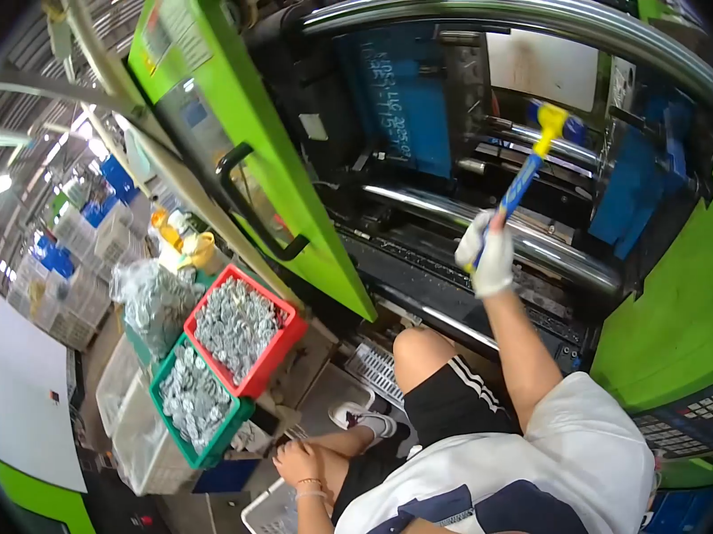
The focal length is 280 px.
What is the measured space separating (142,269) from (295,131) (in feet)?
2.101

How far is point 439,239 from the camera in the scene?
0.650 metres

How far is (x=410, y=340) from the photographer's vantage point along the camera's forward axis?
55.8 cm

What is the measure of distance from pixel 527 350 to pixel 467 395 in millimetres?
205

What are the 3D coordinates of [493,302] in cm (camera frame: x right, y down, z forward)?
(18.5, 4.7, 33.8)

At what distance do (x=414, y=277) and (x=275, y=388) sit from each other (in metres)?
0.590

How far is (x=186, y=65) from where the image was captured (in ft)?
0.663

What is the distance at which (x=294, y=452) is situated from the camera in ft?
1.609

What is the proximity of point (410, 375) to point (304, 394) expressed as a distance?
0.473 metres

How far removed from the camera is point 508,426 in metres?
0.418

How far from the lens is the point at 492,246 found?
1.066 feet

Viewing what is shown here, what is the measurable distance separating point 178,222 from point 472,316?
1005 millimetres

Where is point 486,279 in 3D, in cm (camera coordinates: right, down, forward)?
(17.4, 1.5, 33.8)

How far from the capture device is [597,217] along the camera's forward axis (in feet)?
1.148

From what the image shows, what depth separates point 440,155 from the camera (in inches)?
20.89

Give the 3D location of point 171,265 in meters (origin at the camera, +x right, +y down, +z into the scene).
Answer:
(-0.757, -0.009, 0.941)

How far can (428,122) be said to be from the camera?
0.476m

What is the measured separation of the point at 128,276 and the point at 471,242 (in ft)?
2.921
